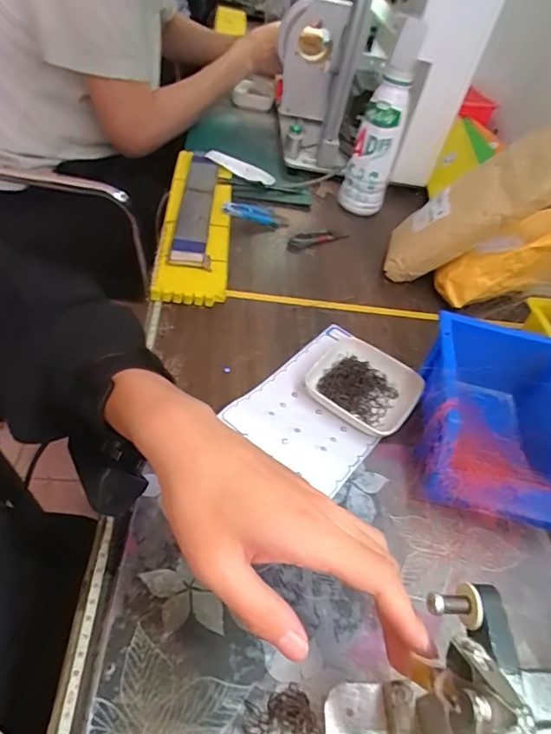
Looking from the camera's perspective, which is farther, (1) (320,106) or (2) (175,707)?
(1) (320,106)

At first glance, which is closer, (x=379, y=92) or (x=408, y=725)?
(x=408, y=725)

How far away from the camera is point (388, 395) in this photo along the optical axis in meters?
0.49

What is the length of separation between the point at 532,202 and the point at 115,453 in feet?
1.59

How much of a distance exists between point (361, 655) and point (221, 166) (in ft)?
2.12

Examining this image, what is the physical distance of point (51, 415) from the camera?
0.32 metres

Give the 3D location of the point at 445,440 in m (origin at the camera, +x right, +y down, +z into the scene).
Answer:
(0.131, 0.056, 0.373)

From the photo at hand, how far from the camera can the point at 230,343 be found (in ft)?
1.67

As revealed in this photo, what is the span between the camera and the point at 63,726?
0.27 meters

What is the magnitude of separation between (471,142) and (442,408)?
2.193ft

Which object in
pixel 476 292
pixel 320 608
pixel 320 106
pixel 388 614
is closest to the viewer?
pixel 388 614

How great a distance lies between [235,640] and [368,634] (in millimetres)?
90

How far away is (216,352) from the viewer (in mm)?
497

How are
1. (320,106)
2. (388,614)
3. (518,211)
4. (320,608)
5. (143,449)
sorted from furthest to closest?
(320,106) > (518,211) > (320,608) > (143,449) > (388,614)

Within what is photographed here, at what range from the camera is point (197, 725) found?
0.28 metres

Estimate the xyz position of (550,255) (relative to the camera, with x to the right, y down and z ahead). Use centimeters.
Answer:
(31.3, -12.6, 55.1)

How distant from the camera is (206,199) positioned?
0.65 meters

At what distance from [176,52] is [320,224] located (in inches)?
26.14

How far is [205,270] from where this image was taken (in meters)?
0.56

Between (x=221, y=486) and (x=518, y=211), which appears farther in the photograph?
(x=518, y=211)

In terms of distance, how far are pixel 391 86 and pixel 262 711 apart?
70.2cm

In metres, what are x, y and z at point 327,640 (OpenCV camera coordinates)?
(0.034, 0.181, 0.320)

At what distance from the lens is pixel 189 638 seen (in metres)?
0.31
